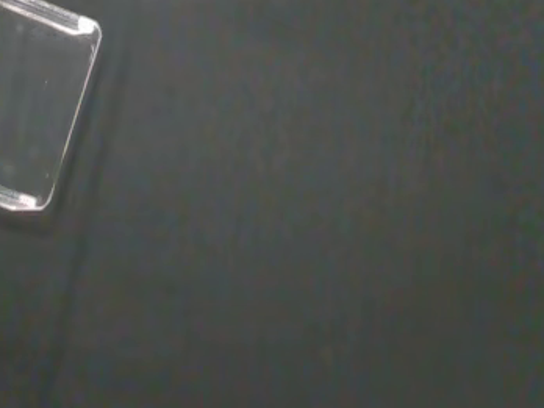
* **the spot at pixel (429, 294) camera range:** 48.4 centimetres
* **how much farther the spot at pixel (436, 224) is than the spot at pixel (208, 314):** 7.0 centimetres
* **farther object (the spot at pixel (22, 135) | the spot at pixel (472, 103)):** the spot at pixel (472, 103)
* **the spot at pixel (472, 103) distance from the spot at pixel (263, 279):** 17.1 centimetres
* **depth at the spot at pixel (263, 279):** 44.6 centimetres
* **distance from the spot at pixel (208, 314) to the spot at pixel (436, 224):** 13.8 centimetres
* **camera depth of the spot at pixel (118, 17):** 45.2 centimetres
